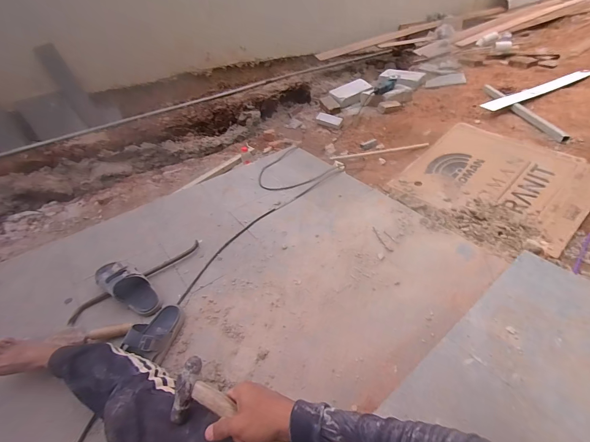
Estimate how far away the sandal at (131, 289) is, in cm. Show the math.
Edges: (101, 266), (159, 309)
True size ≈ 23.2 cm
Apparent size = √((159 - 101)² + (309 - 266)²) = 72 px
Focal length ≈ 290 px
Distance = focal length × true size / apparent size = 290 × 23.2 / 72 = 93.4 cm
